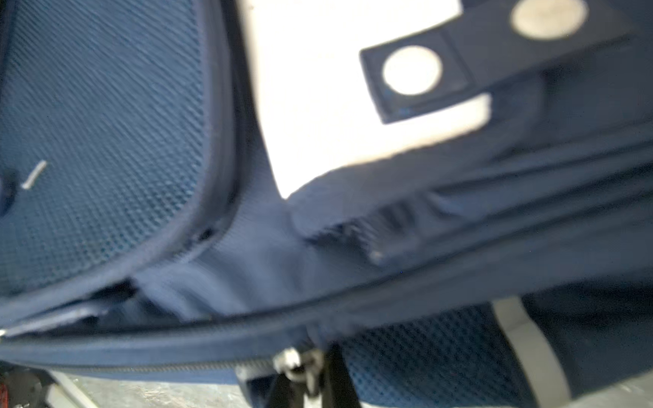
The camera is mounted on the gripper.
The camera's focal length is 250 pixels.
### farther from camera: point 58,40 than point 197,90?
Yes

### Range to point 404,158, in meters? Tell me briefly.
0.061 m or so.

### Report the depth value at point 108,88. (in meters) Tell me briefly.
0.077 m from the camera.

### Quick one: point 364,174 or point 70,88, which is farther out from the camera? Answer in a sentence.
The more distant is point 70,88.

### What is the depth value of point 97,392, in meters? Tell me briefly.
About 0.250 m.

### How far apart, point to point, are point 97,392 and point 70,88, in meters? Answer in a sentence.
My estimate is 0.309 m.

